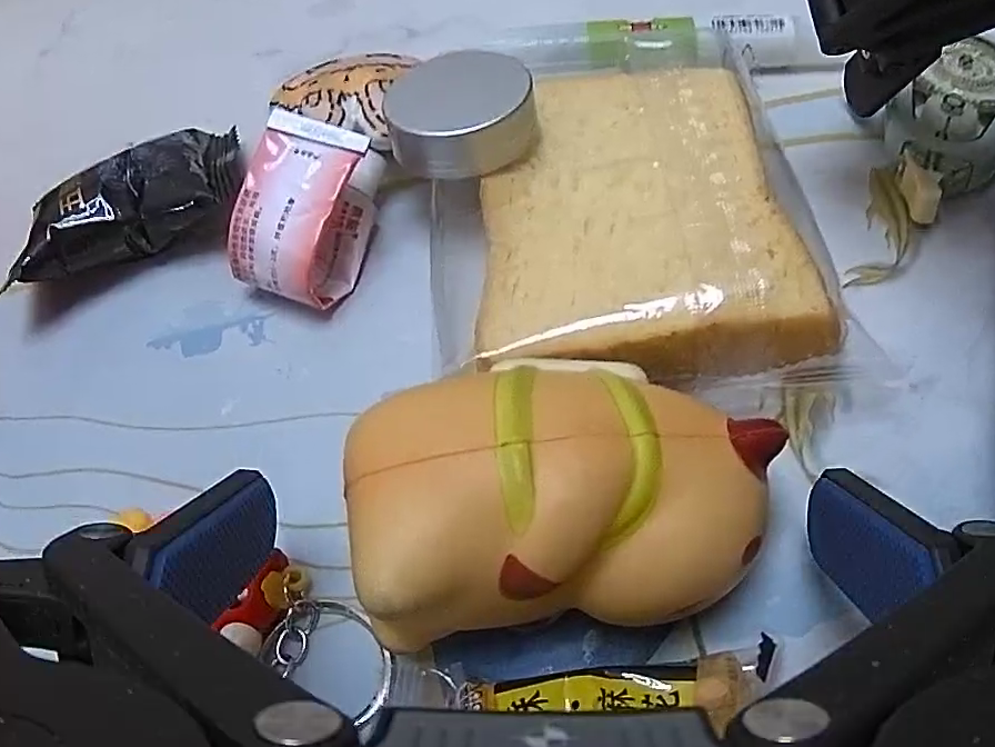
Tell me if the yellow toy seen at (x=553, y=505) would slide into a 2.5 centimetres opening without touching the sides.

no

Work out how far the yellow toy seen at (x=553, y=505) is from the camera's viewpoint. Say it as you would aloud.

thirteen centimetres

